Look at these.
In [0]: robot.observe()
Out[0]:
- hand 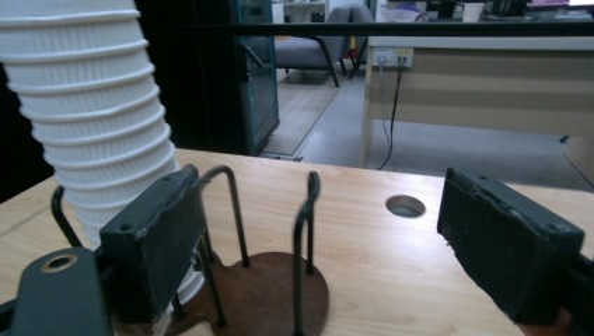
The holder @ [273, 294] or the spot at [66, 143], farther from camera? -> holder @ [273, 294]
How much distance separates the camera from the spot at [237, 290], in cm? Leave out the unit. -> 27.7
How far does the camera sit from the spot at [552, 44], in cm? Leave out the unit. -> 114.3
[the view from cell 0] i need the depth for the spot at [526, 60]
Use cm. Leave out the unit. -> 122.4
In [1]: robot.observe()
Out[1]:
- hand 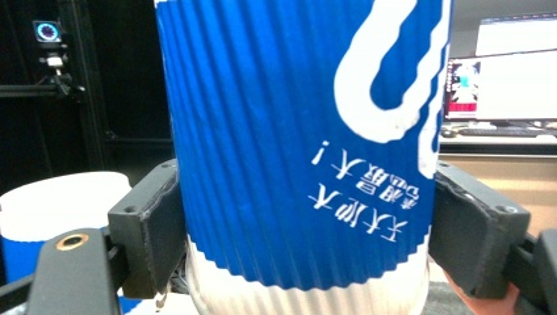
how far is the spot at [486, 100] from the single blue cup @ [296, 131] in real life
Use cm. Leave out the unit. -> 191.8
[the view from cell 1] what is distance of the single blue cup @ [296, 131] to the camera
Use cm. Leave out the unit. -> 5.0
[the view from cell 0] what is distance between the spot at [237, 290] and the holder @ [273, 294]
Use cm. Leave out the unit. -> 3.4
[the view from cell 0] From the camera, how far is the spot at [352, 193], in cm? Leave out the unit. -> 42.3
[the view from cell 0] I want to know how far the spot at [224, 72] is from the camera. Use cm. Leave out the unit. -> 141.7
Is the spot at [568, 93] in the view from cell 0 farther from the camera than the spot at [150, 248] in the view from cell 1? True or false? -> true
